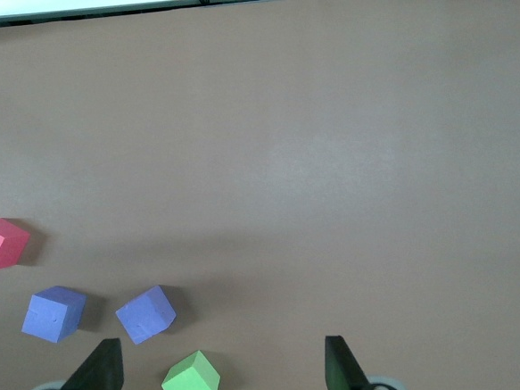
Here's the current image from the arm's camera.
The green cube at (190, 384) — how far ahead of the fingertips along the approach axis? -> Roughly 12.9 inches.
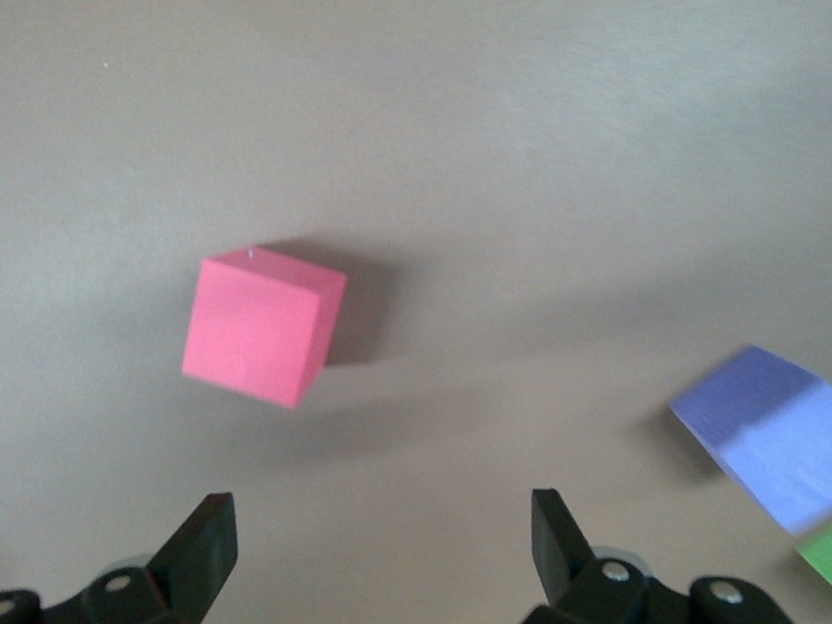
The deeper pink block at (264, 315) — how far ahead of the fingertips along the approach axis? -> Roughly 3.1 inches.
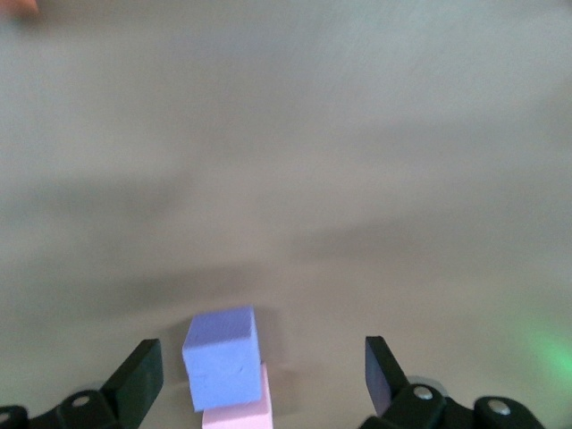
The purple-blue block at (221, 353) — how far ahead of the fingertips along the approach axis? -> Roughly 4.6 inches.
